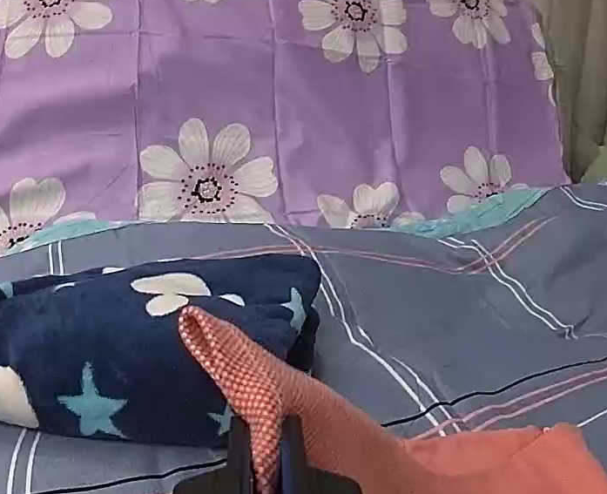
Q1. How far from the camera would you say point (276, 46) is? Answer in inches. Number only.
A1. 38.4

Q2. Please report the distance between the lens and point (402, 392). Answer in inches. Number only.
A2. 16.4

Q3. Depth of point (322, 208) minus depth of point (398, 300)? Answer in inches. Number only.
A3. 13.1

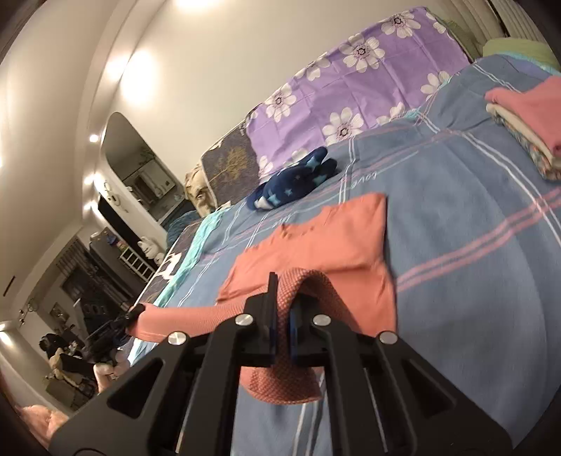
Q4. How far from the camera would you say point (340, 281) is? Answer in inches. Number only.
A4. 11.6

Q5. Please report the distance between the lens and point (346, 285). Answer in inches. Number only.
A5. 11.1

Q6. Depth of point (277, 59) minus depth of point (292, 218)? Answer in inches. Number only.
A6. 22.1

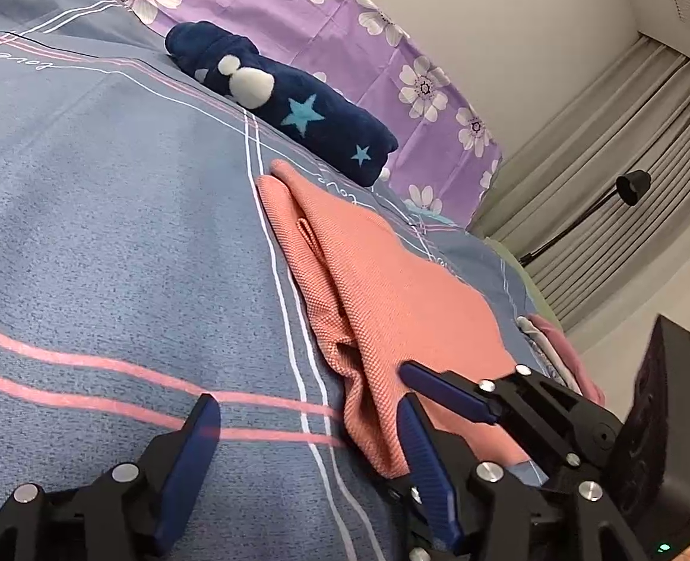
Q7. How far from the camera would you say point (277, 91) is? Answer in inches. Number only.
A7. 16.9

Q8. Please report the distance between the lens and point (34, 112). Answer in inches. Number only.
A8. 5.3

